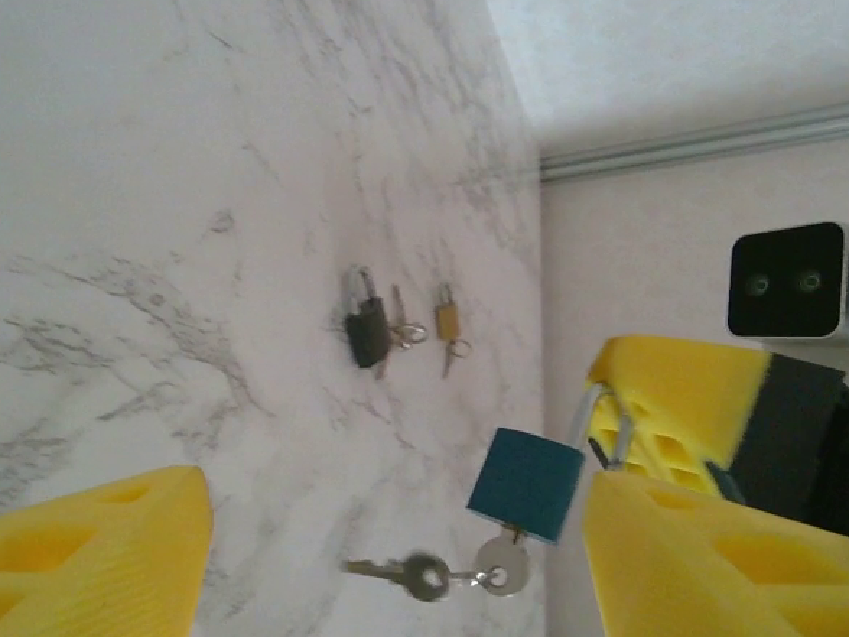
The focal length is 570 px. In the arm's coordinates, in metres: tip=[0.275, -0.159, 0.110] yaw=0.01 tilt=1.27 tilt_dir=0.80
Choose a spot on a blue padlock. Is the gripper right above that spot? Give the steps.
Blue padlock: pixel (527, 481)
Where the gripper would land: (17, 479)
Error right in the picture: about 0.064 m
Error up in the picture: about 0.001 m
Picture right, in the arm's axes = (cos(yaw), sin(yaw)) = (cos(0.01), sin(0.01)) = (1.000, 0.010)
Picture up, in the arm's axes = (-sin(yaw), cos(yaw)) = (-0.010, 1.000)
Move = error right * picture right + error up * picture up = 0.064 * (1.000, 0.010) + 0.001 * (-0.010, 1.000) = (0.064, 0.002) m
Target = tip + move = (0.275, -0.159) + (0.064, 0.002) = (0.339, -0.157) m
Distance to move = sqrt(0.064^2 + 0.002^2) = 0.064 m
Lined up (within 0.02 m)? 0.064 >= 0.02, so no
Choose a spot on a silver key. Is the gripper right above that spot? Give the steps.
Silver key: pixel (506, 565)
Where the gripper would land: (17, 479)
Error right in the picture: about 0.061 m
Error up in the picture: about -0.020 m
Picture right, in the arm's axes = (cos(yaw), sin(yaw)) = (cos(0.01), sin(0.01)) = (1.000, 0.010)
Picture up, in the arm's axes = (-sin(yaw), cos(yaw)) = (-0.010, 1.000)
Move = error right * picture right + error up * picture up = 0.061 * (1.000, 0.010) + (-0.020) * (-0.010, 1.000) = (0.061, -0.019) m
Target = tip + move = (0.275, -0.159) + (0.061, -0.019) = (0.336, -0.178) m
Distance to move = sqrt(0.061^2 + (-0.019)^2) = 0.064 m
Lined up (within 0.02 m)? 0.064 >= 0.02, so no
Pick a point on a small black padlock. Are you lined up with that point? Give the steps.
Small black padlock: pixel (366, 328)
Where the gripper would land: (17, 479)
Error right in the picture: about 0.157 m
Error up in the picture: about 0.070 m
Picture right, in the arm's axes = (cos(yaw), sin(yaw)) = (cos(0.01), sin(0.01)) = (1.000, 0.010)
Picture up, in the arm's axes = (-sin(yaw), cos(yaw)) = (-0.010, 1.000)
Move = error right * picture right + error up * picture up = 0.157 * (1.000, 0.010) + 0.070 * (-0.010, 1.000) = (0.156, 0.072) m
Target = tip + move = (0.275, -0.159) + (0.156, 0.072) = (0.431, -0.087) m
Distance to move = sqrt(0.156^2 + 0.072^2) = 0.172 m
Lined up (within 0.02 m)? 0.172 >= 0.02, so no
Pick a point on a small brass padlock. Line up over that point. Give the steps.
Small brass padlock: pixel (445, 314)
Where the gripper would land: (17, 479)
Error right in the picture: about 0.287 m
Error up in the picture: about 0.108 m
Picture right, in the arm's axes = (cos(yaw), sin(yaw)) = (cos(0.01), sin(0.01)) = (1.000, 0.010)
Picture up, in the arm's axes = (-sin(yaw), cos(yaw)) = (-0.010, 1.000)
Move = error right * picture right + error up * picture up = 0.287 * (1.000, 0.010) + 0.108 * (-0.010, 1.000) = (0.286, 0.111) m
Target = tip + move = (0.275, -0.159) + (0.286, 0.111) = (0.561, -0.048) m
Distance to move = sqrt(0.286^2 + 0.111^2) = 0.307 m
Already lined up (within 0.02 m)? 0.307 >= 0.02, so no
